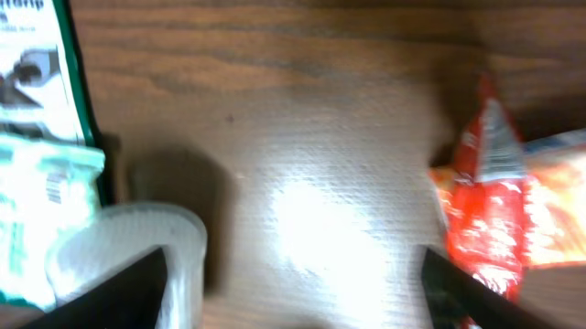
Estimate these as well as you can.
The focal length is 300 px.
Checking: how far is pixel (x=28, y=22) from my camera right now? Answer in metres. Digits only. 0.17
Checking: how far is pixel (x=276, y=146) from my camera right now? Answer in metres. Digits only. 0.17
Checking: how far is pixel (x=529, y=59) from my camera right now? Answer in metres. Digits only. 0.13
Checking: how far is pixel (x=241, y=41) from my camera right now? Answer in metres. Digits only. 0.16
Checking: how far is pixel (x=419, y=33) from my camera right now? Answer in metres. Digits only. 0.14
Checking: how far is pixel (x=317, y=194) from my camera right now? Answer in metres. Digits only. 0.18
